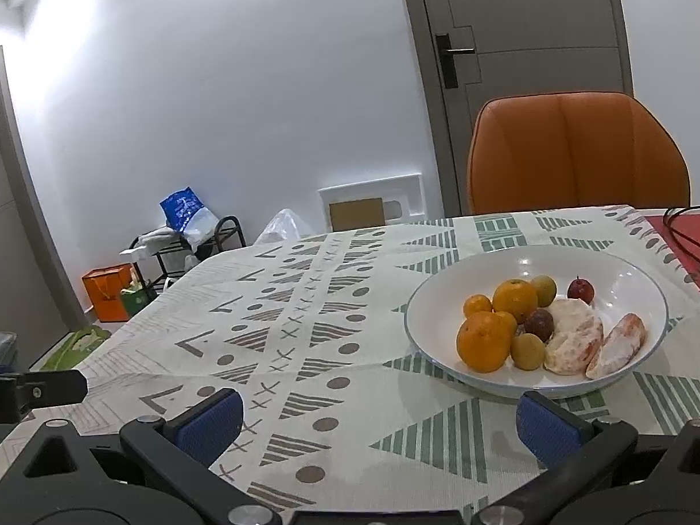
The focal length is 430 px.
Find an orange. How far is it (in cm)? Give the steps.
Position in the image: (484, 340)
Edge pixels: (459, 329), (508, 353)
Span in the image = sqrt((508 - 459)^2 + (353 - 329)^2) = 55 px
Real span: about 3.9 cm
Distance from the camera = focal length * real span / span in the image = 430 * 3.9 / 55 = 30.5 cm
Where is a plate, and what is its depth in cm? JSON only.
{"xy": [433, 319], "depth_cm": 34.9}
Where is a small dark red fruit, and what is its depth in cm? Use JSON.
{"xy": [580, 288], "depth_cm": 34.2}
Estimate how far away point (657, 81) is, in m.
1.18
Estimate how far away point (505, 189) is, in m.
0.76
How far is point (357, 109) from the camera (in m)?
1.70
